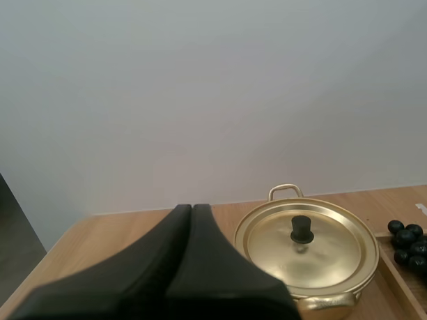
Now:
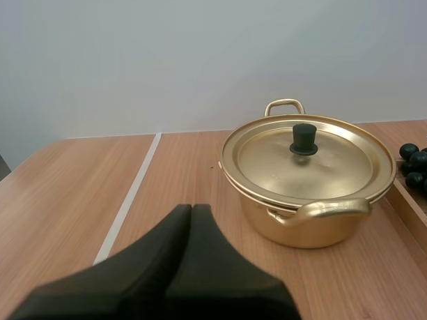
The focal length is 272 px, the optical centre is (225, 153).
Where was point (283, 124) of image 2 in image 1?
[285, 208]
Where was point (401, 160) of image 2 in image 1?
[390, 234]
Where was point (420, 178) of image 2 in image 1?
[405, 255]
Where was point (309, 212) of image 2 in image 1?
[308, 306]
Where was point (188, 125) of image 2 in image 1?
[201, 199]
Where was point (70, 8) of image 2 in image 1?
[104, 113]
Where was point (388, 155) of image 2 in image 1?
[373, 240]
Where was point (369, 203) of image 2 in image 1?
[355, 296]
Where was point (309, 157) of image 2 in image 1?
[307, 245]
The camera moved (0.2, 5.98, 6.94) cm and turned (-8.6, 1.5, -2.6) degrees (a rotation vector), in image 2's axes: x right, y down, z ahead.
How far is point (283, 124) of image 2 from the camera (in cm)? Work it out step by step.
Match in image 1: (285, 208)
Lens distortion: small
With the camera's turn undone = (285, 208) rotated by (8.6, -1.5, 2.6) degrees = (275, 169)
Parallax in y = 169 - 124 = 45 px
Pixels from centre = 169 - 153 = 16 px
Depth = (focal length × move down - pixels from centre × move ahead) / parallax = (272 × 5.98 - 16 × 6.94) / 45 = (1626.56 - 111.04) / 45 = 1515.52 / 45 = 33.7 cm
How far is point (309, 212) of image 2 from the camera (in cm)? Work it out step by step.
Match in image 1: (308, 306)
Lens distortion: small
With the camera's turn undone = (308, 306) rotated by (8.6, -1.5, 2.6) degrees = (289, 258)
Parallax in y = 258 - 212 = 46 px
Pixels from centre = 258 - 153 = 105 px
Depth = (focal length × move down - pixels from centre × move ahead) / parallax = (272 × 5.98 - 105 × 6.94) / 46 = (1626.56 - 728.7) / 46 = 897.86 / 46 = 19.5 cm
